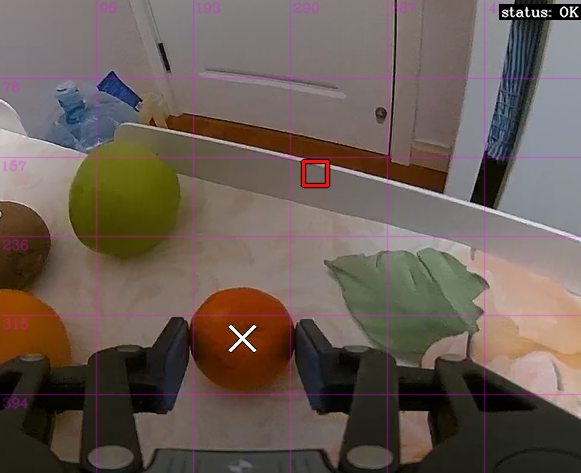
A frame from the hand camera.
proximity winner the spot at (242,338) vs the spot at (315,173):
The spot at (242,338).
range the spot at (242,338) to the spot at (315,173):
8.7 centimeters.
